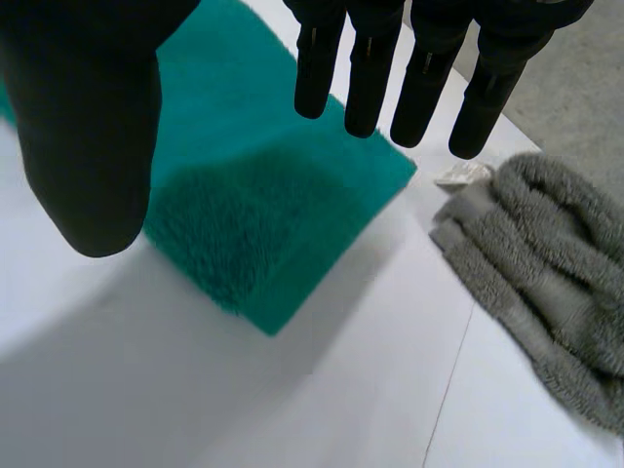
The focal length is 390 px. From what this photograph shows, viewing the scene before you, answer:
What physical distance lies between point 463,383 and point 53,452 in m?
0.178

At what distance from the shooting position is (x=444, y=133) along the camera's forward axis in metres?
0.385

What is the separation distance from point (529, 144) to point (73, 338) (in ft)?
1.996

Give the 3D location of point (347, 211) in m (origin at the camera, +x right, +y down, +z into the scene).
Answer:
(0.023, -0.012, 0.227)

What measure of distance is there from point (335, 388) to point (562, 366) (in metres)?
0.158

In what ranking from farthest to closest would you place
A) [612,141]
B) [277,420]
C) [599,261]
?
[612,141] > [599,261] > [277,420]

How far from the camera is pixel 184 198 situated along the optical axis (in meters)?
0.169

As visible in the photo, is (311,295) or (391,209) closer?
(311,295)

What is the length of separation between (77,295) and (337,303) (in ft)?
0.360

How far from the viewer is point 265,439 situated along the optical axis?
13.5 centimetres

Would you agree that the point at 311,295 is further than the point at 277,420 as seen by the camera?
Yes

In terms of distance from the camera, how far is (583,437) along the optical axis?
0.222 meters

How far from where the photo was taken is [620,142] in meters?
0.520

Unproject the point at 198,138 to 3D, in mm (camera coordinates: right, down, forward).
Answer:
(-57, -48, 200)

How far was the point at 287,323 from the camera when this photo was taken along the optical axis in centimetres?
16.6

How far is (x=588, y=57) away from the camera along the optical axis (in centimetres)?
49.7

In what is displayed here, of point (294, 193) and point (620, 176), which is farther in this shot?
point (620, 176)

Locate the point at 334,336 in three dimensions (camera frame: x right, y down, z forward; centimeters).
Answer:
(1.2, 4.8, 17.5)

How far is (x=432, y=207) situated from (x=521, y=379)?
125mm

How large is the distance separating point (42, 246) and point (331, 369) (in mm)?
121

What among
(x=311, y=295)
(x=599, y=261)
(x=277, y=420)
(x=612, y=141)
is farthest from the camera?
(x=612, y=141)

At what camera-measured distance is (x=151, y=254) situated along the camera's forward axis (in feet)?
0.497

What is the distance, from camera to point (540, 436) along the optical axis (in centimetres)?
20.5
